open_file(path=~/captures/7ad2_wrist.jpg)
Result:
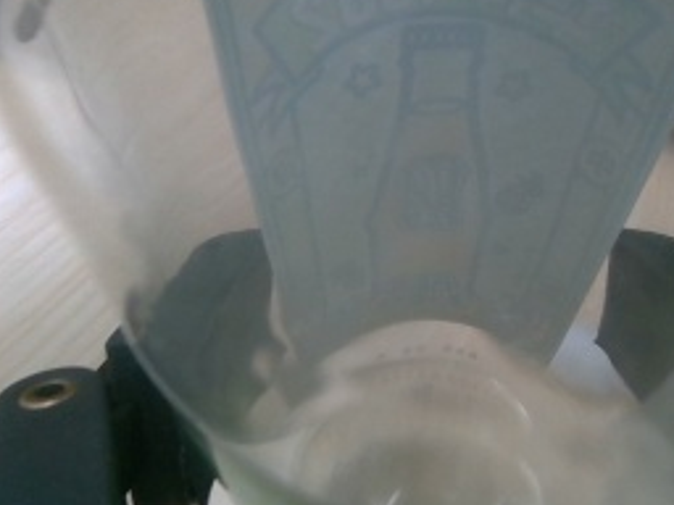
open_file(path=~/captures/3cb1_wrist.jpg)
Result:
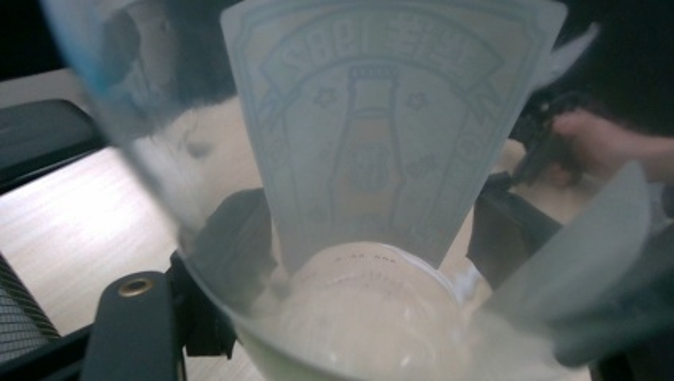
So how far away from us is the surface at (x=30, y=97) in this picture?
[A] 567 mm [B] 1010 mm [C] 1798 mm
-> [B] 1010 mm
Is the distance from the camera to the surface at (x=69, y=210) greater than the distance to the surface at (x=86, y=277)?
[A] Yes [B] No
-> [A] Yes
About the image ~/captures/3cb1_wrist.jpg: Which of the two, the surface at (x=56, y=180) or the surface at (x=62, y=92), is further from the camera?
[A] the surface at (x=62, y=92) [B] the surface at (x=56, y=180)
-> [A] the surface at (x=62, y=92)
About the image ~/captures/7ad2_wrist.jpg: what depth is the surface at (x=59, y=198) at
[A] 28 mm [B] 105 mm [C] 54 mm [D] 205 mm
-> [D] 205 mm
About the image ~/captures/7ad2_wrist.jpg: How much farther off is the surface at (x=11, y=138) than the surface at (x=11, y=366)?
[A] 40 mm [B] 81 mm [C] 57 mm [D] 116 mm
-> [C] 57 mm
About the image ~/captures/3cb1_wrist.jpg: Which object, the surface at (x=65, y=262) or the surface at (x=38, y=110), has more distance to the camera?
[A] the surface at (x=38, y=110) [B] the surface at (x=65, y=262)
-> [A] the surface at (x=38, y=110)
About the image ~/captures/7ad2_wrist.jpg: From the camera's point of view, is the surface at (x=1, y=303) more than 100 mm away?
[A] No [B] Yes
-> [B] Yes
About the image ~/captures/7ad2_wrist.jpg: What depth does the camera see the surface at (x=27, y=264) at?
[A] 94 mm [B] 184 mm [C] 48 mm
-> [B] 184 mm
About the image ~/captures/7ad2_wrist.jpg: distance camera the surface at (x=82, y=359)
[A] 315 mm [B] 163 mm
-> [B] 163 mm
